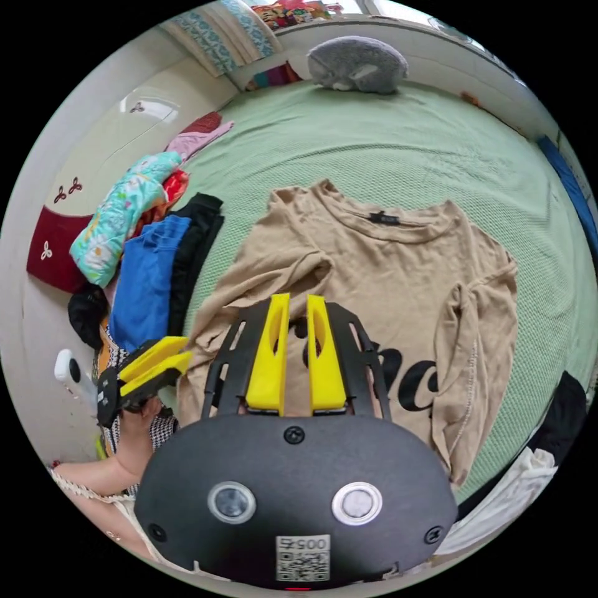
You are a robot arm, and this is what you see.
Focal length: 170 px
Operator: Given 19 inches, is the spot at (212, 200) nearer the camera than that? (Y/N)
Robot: Y
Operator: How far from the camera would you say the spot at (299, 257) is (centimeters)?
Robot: That's 23.4 centimeters.
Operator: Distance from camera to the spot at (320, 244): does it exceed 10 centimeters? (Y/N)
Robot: Y
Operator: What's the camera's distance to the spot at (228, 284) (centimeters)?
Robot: Around 26.3 centimeters.
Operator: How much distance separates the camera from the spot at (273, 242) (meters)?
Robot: Looks like 0.264 meters.
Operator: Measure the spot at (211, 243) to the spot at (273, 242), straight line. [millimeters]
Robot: Close to 145 millimeters.
